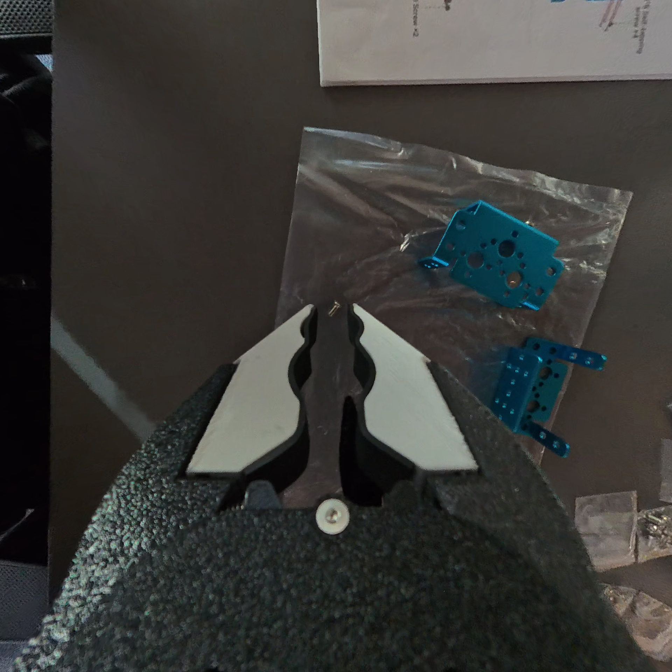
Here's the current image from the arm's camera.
1. point (321, 33) further than 3 inches from cam
Format: JSON
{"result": true}
2. How far is point (214, 379) from me, looking through this camera in inches? Format: JSON
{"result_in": 3.5}
3. Depth estimate for point (116, 293), please. Report lengths in inches. Format: JSON
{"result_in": 5.9}
4. From where this photo was taken, how far away is point (408, 36) in inches? Format: JSON
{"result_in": 5.3}
